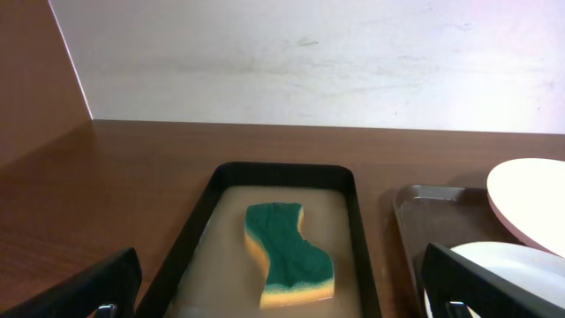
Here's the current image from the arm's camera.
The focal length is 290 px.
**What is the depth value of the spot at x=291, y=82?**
58.8cm.

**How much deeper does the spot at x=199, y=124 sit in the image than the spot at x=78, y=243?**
31.6cm.

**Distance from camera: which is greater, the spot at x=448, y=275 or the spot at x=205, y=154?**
The spot at x=205, y=154.

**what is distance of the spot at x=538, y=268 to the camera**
28.1cm.

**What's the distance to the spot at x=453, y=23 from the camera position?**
50.0cm.

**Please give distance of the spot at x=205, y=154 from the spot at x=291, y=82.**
22.7cm.

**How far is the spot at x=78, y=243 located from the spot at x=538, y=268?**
49.5cm.

